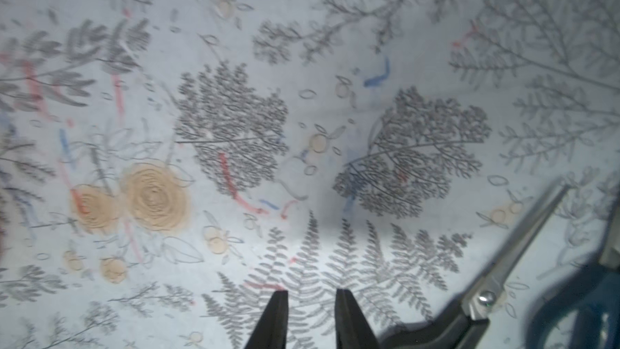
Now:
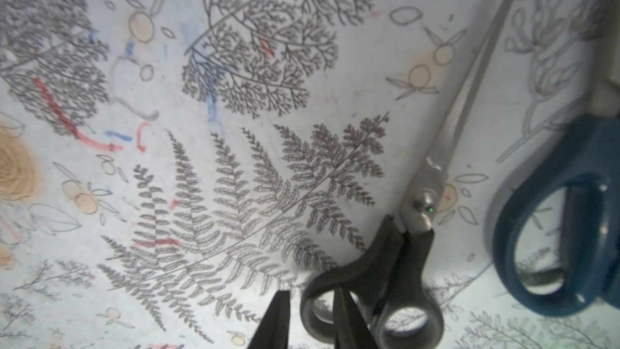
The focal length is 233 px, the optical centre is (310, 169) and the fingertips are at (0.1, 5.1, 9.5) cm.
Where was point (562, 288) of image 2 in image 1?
out of view
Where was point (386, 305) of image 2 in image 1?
out of view
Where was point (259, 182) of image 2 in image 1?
[366, 258]
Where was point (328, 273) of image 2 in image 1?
[399, 335]
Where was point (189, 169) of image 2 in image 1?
[315, 238]
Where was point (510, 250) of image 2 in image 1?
[541, 343]
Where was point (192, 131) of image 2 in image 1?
[329, 214]
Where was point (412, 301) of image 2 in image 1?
out of view
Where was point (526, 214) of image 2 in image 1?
[555, 321]
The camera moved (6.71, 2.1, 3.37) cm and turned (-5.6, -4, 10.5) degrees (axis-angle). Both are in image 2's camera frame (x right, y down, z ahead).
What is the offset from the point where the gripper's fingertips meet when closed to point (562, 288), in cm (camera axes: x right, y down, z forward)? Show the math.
Same point in image 1: out of view, so can't triangulate
Depth ≈ 9.0 cm
Right of the camera ≈ 9.7 cm
Down from the camera ≈ 4.3 cm
Offset = (right, down, depth) − fingertips = (9.7, 4.3, 9.0) − (0.1, 5.1, 9.5) = (9.6, -0.8, -0.5) cm
Between the fingers? no
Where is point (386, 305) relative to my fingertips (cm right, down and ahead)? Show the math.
Same point in image 1: out of view, so can't triangulate
Depth ≈ 9.9 cm
Right of the camera ≈ 3.2 cm
Down from the camera ≈ 5.4 cm
Offset = (right, down, depth) − fingertips = (3.2, 5.4, 9.9) − (0.1, 5.1, 9.5) = (3.1, 0.3, 0.4) cm
Between the fingers? maybe
